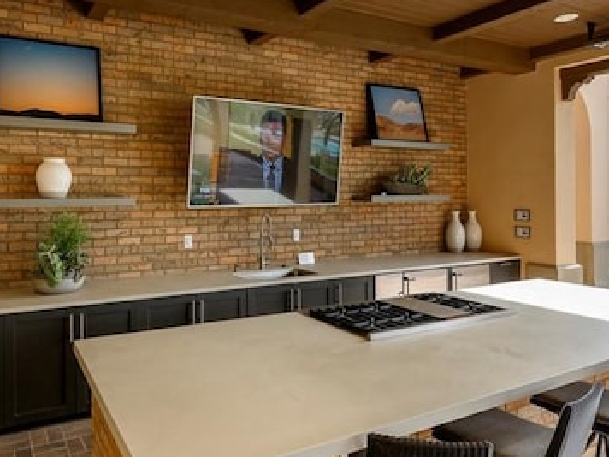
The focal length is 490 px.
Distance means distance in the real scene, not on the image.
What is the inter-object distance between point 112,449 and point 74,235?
5.97 ft

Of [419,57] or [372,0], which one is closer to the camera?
[372,0]

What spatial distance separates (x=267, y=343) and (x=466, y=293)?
1681mm

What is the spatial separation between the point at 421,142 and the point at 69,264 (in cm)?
375

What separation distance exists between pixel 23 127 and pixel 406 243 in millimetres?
4032

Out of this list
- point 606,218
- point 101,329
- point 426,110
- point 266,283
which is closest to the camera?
point 101,329

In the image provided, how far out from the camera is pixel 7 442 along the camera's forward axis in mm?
2836

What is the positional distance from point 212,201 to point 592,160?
5982 mm

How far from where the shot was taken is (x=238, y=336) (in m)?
2.21

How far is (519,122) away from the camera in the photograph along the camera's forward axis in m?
5.61

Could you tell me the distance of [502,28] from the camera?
15.4 ft

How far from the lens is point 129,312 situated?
3.22 m

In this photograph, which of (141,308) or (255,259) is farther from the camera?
(255,259)

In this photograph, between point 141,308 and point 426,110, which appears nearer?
point 141,308

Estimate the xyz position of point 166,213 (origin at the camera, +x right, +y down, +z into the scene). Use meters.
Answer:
(-1.17, -0.13, 4.02)

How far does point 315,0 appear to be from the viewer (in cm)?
358

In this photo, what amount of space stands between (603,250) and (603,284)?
0.48 m

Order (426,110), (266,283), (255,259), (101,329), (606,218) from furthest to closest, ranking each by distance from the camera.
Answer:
(606,218)
(426,110)
(255,259)
(266,283)
(101,329)

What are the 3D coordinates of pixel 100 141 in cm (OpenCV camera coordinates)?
(-160, -68, 362)

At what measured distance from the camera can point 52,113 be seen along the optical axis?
10.8 feet

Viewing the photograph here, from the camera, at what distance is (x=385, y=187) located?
526cm

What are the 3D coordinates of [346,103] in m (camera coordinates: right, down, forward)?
(0.40, -1.28, 5.06)

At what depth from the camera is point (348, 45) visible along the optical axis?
4366 millimetres
